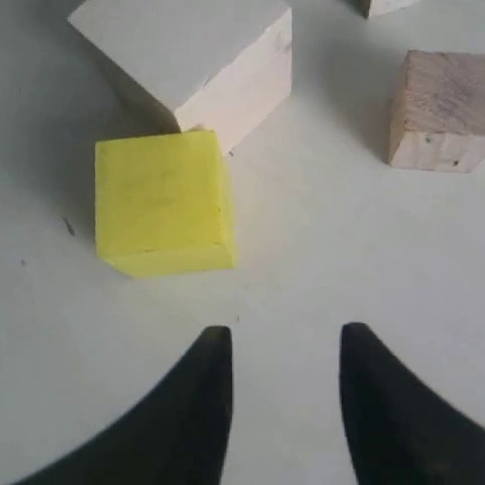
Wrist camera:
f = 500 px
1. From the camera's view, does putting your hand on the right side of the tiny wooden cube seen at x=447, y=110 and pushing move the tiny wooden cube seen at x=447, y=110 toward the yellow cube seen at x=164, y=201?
yes
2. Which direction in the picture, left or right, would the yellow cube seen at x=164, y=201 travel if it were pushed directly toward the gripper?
right
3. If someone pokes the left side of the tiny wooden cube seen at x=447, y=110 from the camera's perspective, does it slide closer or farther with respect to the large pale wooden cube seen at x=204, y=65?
farther
